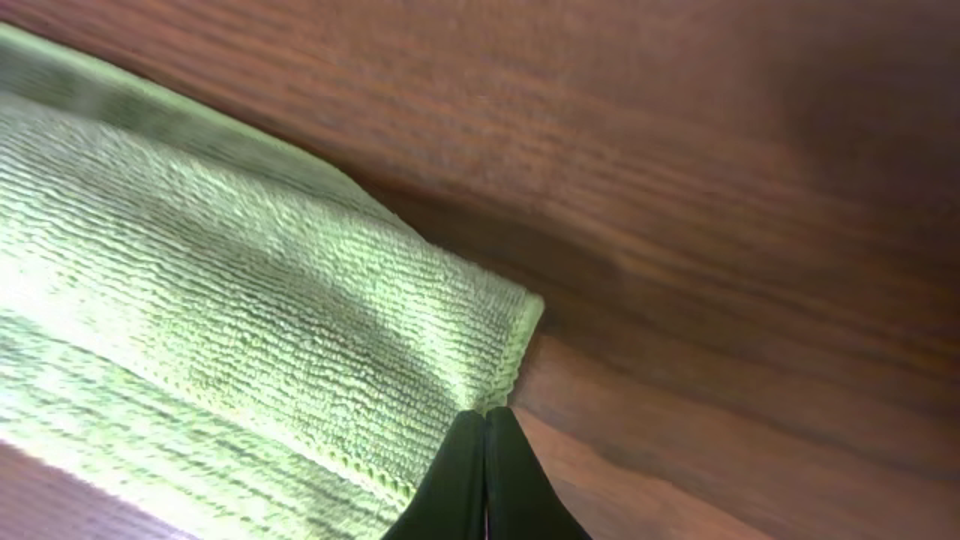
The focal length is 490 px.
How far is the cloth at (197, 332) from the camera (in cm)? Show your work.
True size ~ 12.1 cm
Edge pixels: (121, 498), (285, 144)
Size in the image = sqrt((285 - 121)**2 + (498 - 144)**2) = 390 px
Distance from the camera = focal length * true size / size in the image = 490 * 12.1 / 390 = 15.2 cm
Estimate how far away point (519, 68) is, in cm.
15.9
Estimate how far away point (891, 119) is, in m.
0.145
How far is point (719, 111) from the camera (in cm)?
15.1
